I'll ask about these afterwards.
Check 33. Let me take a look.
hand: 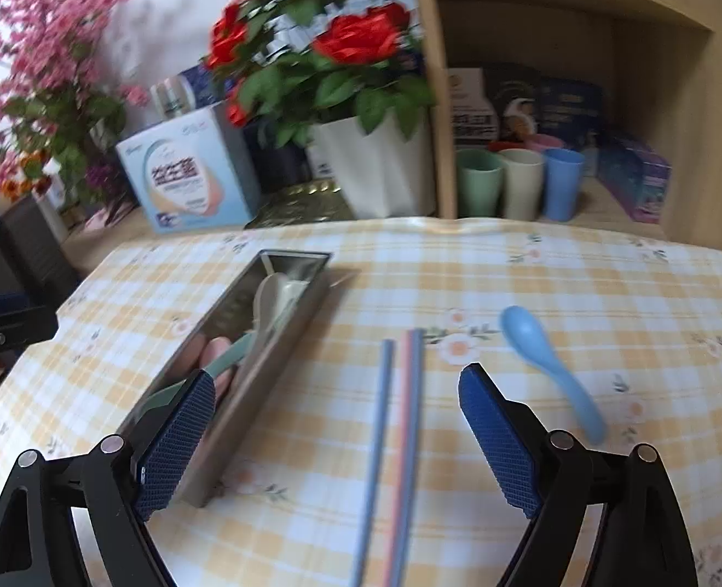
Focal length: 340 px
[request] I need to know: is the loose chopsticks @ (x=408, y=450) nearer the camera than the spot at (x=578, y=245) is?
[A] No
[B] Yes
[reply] B
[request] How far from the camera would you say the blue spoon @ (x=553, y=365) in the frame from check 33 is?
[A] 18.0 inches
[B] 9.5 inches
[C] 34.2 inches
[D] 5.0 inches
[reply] B
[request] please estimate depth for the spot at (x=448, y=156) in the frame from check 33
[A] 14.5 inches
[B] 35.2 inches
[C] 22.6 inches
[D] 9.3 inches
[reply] A
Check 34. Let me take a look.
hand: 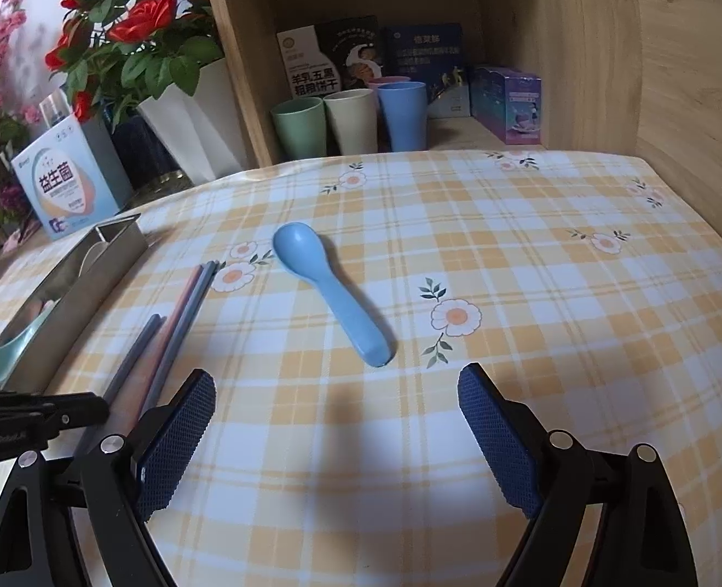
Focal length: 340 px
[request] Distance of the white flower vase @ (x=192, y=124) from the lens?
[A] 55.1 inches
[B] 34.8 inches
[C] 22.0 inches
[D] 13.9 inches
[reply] D
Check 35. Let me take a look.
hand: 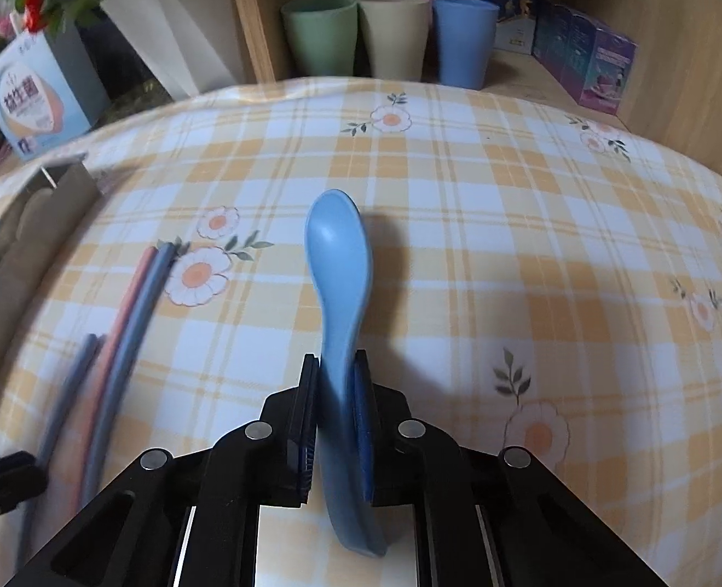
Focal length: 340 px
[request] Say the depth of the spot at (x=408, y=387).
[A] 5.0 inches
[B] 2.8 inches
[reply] A
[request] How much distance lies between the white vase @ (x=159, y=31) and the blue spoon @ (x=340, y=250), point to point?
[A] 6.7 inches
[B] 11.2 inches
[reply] B
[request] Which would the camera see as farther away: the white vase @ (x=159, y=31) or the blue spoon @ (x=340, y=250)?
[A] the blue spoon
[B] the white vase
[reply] B
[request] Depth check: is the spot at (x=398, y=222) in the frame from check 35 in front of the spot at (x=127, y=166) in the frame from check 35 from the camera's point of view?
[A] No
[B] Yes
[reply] B
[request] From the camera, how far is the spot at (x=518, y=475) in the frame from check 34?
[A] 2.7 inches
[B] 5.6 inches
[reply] A
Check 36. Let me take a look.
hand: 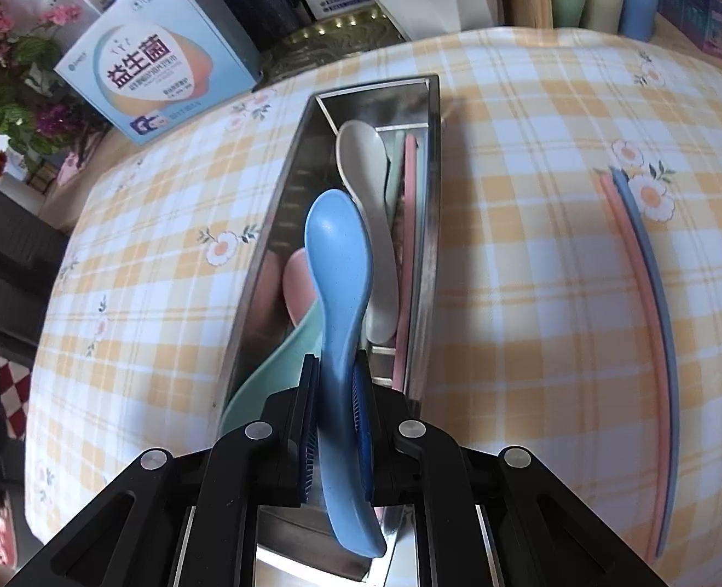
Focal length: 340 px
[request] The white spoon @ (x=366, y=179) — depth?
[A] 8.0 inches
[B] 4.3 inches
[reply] A
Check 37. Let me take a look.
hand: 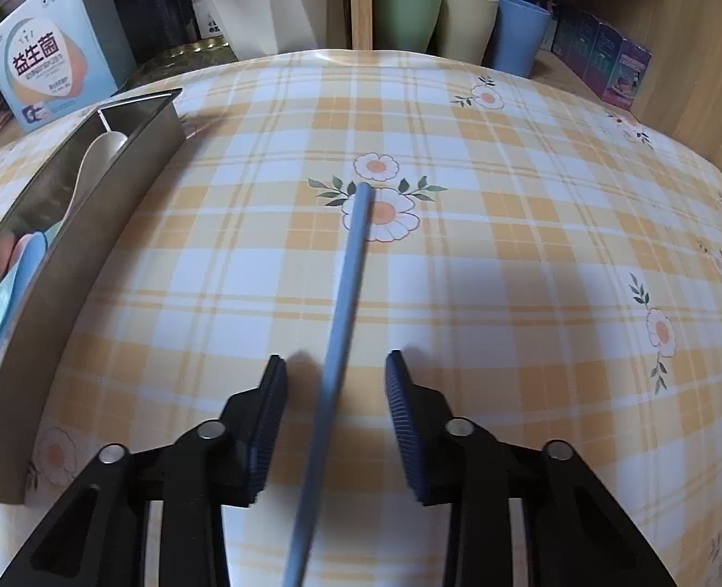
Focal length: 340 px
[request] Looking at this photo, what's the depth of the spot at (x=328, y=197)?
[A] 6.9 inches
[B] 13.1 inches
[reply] A
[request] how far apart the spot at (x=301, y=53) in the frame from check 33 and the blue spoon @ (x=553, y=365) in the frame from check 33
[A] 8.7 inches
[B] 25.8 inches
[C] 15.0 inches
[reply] C
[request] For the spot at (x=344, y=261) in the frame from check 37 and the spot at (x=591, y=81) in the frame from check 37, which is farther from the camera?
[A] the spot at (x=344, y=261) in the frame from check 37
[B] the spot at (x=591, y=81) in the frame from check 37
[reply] B
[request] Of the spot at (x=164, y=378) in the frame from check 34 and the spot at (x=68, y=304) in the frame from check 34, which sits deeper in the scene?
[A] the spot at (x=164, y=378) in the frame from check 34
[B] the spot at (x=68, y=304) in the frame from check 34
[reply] B
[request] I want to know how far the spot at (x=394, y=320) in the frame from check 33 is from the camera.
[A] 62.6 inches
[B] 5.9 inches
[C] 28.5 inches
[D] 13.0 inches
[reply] D
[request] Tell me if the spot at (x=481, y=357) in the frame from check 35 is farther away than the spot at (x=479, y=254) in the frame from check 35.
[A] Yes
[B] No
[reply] B
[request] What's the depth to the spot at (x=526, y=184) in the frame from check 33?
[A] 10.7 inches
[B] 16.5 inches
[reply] B
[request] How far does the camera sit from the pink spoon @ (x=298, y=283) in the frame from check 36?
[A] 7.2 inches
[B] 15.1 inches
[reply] A
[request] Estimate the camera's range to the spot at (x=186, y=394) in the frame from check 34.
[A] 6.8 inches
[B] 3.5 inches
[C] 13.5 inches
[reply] B
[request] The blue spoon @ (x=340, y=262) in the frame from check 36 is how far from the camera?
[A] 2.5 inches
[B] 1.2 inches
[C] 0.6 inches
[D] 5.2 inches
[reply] D
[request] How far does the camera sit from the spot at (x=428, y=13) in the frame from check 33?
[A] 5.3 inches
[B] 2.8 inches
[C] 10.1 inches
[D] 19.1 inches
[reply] C
